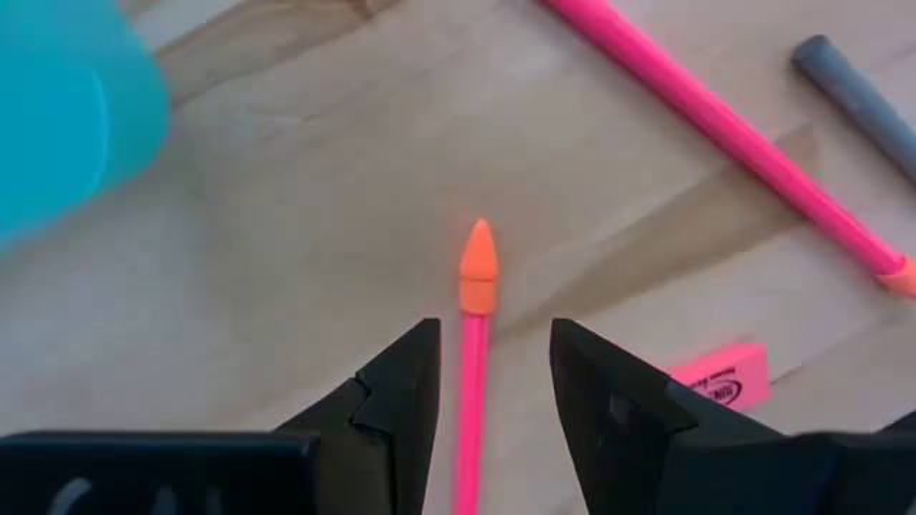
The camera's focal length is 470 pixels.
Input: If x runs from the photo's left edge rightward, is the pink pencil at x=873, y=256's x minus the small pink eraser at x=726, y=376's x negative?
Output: no
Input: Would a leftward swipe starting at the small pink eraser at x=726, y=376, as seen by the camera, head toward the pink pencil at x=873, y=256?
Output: no
